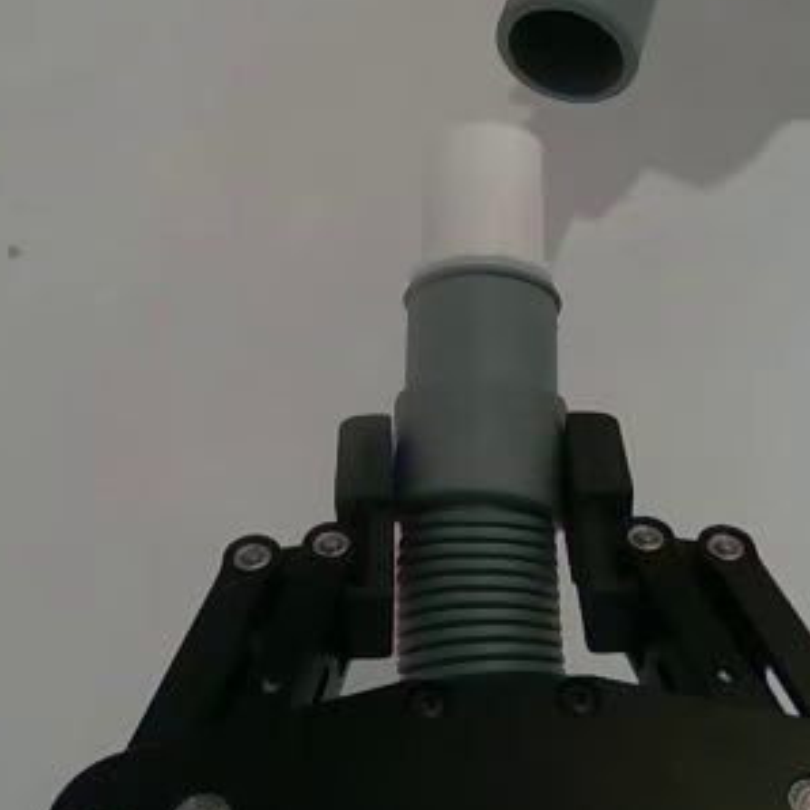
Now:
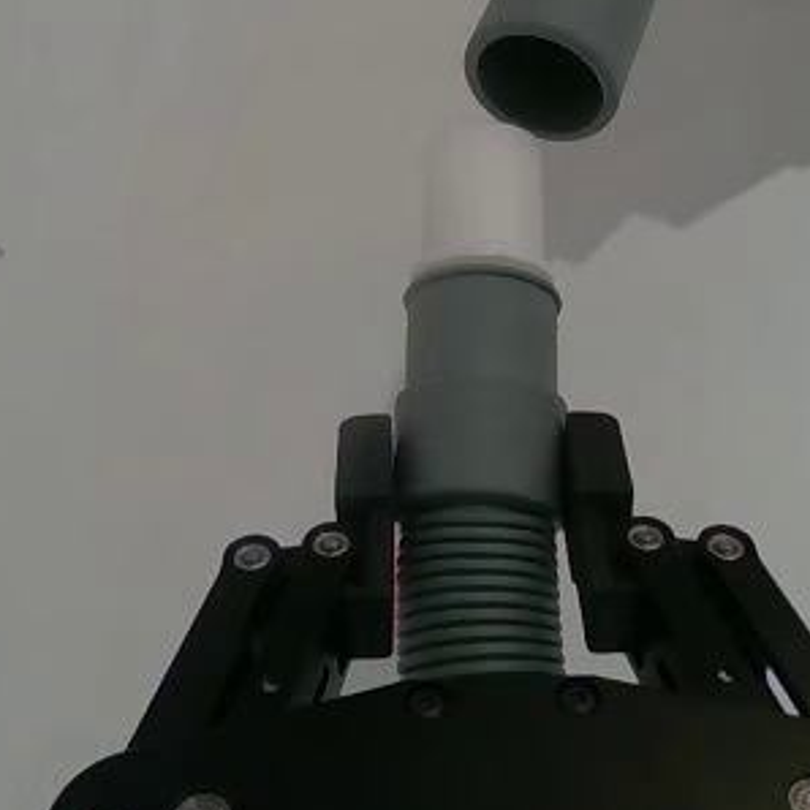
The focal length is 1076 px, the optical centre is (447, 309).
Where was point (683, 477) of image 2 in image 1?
[662, 461]
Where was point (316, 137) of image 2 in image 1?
[316, 141]
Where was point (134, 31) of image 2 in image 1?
[142, 41]
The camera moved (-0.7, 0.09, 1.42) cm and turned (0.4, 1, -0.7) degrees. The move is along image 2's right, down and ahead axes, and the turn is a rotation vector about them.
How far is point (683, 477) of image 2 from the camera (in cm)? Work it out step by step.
Match in image 1: (662, 461)
Lens distortion: small
Corrected for the turn = (662, 461) rotated by (-0.4, -1, 0.7) degrees = (641, 471)
Parallax in x = 641 − 683 = -42 px
Pixels from centre = 641 − 447 = 194 px
Depth = (focal length × move right − pixels from centre × move ahead) ÷ parallax = (1076 × (-0.7) − 194 × 1.42) ÷ (-42) = (-753.2 − 275.48) ÷ (-42) = -1028.68 ÷ (-42) = 24.5 cm
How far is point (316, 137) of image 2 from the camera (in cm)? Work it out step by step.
Match in image 1: (316, 141)
Lens distortion: small
Corrected for the turn = (316, 141) rotated by (-0.4, -1, 0.7) degrees = (299, 147)
Parallax in x = 299 − 316 = -17 px
Pixels from centre = 299 − 447 = -148 px
Depth = (focal length × move right − pixels from centre × move ahead) ÷ parallax = (1076 × (-0.7) − (-148) × 1.42) ÷ (-17) = (-753.2 − (-210.16)) ÷ (-17) = -543.04 ÷ (-17) = 31.9 cm
